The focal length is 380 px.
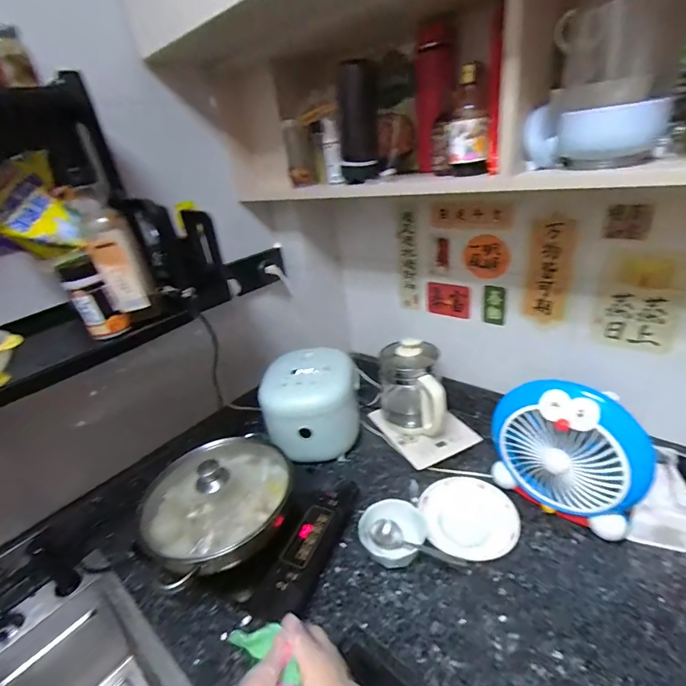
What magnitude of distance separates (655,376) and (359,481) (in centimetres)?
62.3

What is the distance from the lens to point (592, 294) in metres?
0.70

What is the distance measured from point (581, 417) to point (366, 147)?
59.0cm

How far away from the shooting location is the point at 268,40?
72.0 centimetres

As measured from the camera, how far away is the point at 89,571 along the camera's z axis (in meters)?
0.71

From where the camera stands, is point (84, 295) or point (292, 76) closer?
point (84, 295)

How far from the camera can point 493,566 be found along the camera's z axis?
25.21 inches

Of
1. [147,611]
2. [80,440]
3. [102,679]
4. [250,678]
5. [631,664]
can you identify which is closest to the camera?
[250,678]

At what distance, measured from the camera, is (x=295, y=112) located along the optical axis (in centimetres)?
83.5

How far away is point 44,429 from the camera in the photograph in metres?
0.99

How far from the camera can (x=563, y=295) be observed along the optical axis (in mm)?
734

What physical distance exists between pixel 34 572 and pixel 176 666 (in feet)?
1.27

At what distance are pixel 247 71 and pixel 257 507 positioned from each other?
0.83 meters

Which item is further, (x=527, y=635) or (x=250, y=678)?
(x=527, y=635)

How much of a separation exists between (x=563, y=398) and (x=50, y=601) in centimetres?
94.4

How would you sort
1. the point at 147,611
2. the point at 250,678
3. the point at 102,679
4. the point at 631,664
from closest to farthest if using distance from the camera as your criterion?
the point at 250,678, the point at 631,664, the point at 147,611, the point at 102,679

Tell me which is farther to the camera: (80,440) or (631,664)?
(80,440)

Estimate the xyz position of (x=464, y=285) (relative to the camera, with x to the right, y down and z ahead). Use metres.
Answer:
(0.271, -0.130, 0.863)

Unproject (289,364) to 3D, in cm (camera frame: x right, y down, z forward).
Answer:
(-12.5, 5.1, 90.9)

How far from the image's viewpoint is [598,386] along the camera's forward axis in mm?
799

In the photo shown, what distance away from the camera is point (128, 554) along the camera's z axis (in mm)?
746

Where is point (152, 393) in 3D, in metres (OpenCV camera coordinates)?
(-0.558, 0.147, 1.129)

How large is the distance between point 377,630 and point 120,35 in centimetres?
108.1
